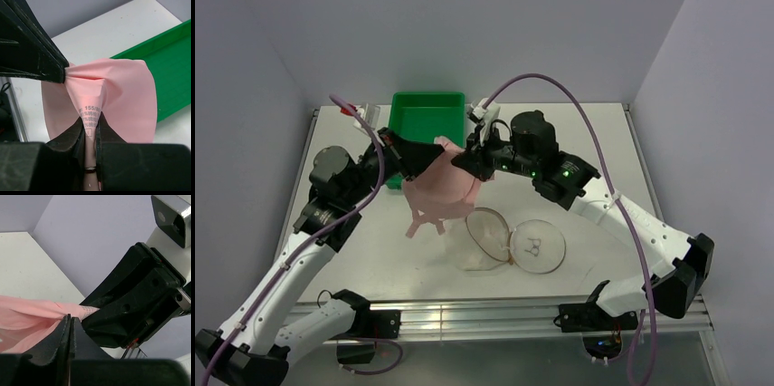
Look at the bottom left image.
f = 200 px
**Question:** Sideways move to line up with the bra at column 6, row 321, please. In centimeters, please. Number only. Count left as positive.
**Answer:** 5.7

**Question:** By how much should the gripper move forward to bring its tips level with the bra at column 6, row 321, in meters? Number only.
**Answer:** 0.007

